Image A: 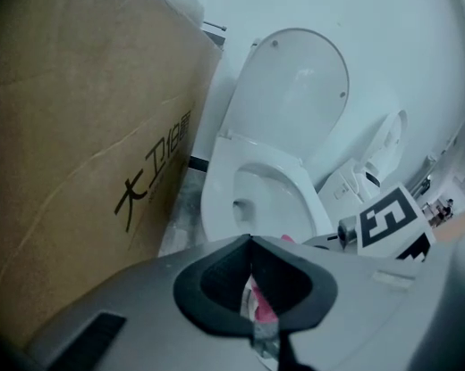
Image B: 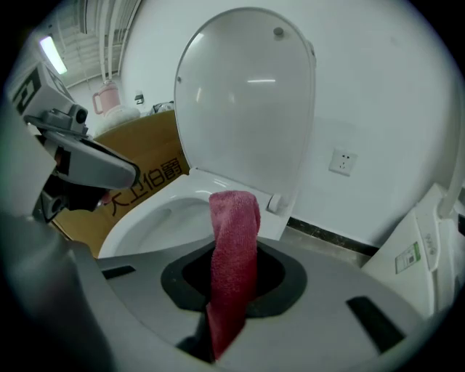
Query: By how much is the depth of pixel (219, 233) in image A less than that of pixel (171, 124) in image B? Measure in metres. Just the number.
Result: 0.164
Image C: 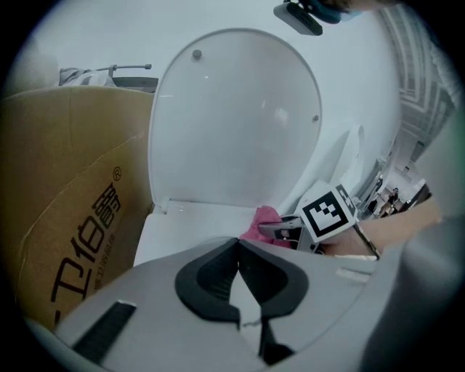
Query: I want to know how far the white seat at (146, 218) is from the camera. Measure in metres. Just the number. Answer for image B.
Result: 0.257
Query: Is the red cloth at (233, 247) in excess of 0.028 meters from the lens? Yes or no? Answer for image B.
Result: Yes.
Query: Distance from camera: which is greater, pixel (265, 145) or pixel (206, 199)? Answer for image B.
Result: pixel (206, 199)
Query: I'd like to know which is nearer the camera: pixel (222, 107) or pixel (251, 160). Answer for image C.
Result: pixel (222, 107)
